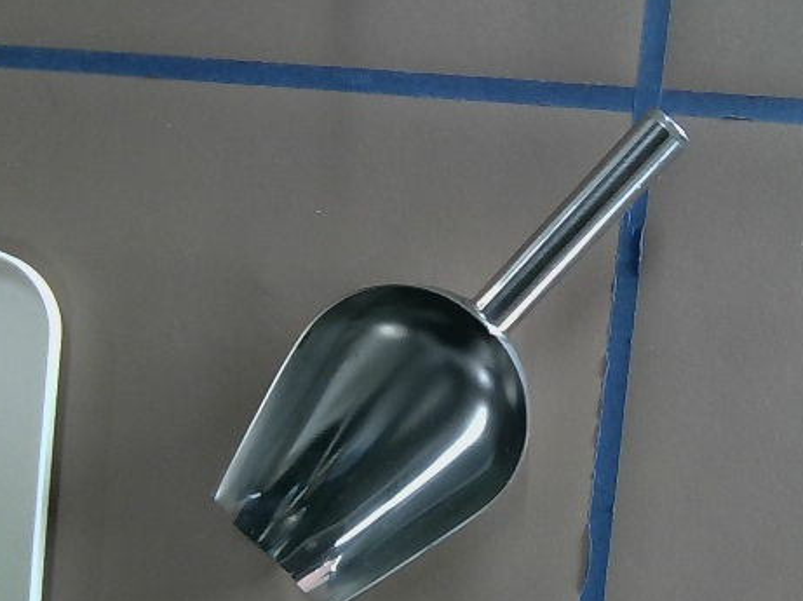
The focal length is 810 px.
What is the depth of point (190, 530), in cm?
36.0
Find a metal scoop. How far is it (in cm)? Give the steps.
Pixel: (385, 432)
Endpoints: (263, 550), (682, 131)
Span in the image = √((682 - 263)² + (550 - 131)²) = 593 px
Real span ≈ 23.4 cm
Distance from the camera = focal length · real span / span in the image = 810 · 23.4 / 593 = 32.0 cm
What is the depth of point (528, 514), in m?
0.345
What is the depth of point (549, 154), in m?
0.335
